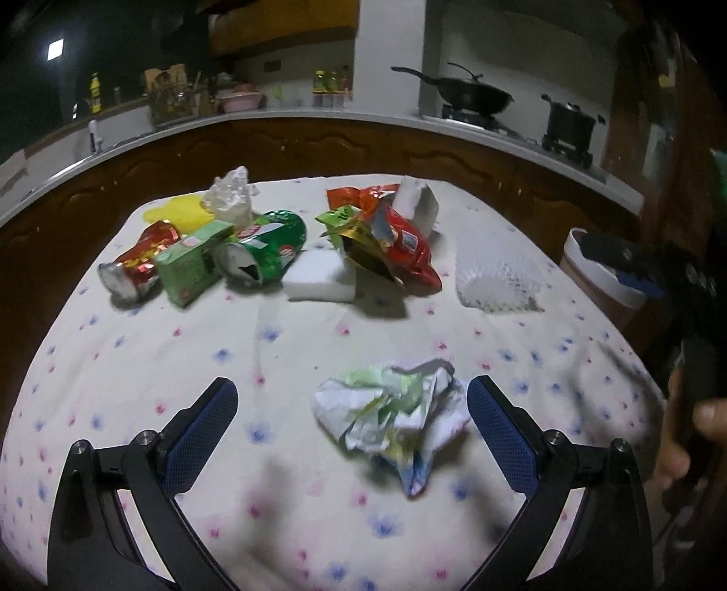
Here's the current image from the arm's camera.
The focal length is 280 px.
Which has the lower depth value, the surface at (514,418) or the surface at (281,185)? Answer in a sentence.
The surface at (514,418) is closer to the camera.

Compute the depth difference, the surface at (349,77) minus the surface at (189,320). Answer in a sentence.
The gap is 101.5 centimetres.

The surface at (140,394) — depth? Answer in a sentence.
It's about 15.6 centimetres away.

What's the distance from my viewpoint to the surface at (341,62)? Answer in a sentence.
That's 119.9 centimetres.

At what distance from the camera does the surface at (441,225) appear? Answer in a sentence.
It's about 38.0 centimetres away.

